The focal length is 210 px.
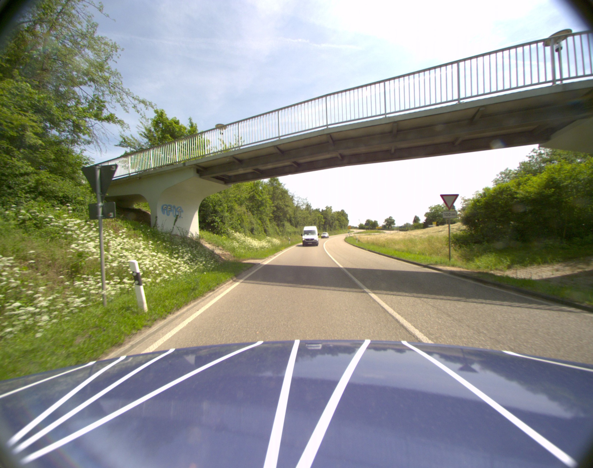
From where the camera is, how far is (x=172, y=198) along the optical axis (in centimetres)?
1234

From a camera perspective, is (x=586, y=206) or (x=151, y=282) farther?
(x=586, y=206)

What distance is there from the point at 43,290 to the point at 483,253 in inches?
640

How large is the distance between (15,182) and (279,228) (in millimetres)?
32368

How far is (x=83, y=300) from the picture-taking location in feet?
15.0

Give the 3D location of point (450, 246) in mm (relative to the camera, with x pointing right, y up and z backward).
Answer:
(9317, -599, -12694)

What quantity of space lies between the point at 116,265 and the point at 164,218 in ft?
25.8

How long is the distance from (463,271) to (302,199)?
60.0m

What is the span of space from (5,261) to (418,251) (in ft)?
57.9

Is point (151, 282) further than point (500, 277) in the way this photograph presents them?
No

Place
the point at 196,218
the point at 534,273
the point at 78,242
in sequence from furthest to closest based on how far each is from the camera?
the point at 196,218 > the point at 534,273 > the point at 78,242

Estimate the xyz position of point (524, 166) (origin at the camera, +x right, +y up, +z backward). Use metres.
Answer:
(33.81, 10.44, -31.05)

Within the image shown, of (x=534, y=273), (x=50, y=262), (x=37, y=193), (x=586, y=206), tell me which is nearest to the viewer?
(x=50, y=262)

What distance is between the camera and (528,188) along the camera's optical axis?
9.74 meters

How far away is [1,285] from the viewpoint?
147 inches

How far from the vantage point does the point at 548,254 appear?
27.6 ft

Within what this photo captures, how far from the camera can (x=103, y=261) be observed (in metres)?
5.21

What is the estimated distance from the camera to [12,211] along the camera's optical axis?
5.58 meters

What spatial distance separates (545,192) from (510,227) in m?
2.04

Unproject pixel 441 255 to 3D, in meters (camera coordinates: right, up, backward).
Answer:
(8.45, -1.14, -12.23)

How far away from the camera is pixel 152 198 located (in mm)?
11944

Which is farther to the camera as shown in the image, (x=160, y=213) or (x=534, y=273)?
(x=160, y=213)

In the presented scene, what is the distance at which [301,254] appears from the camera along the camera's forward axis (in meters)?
17.2
